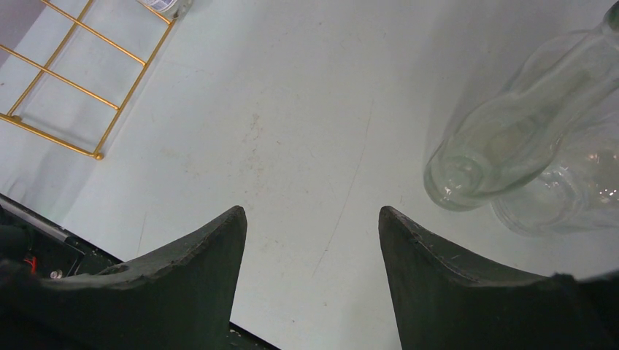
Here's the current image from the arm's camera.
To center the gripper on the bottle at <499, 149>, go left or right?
right

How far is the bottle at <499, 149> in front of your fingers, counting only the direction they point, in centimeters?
9.3 centimeters

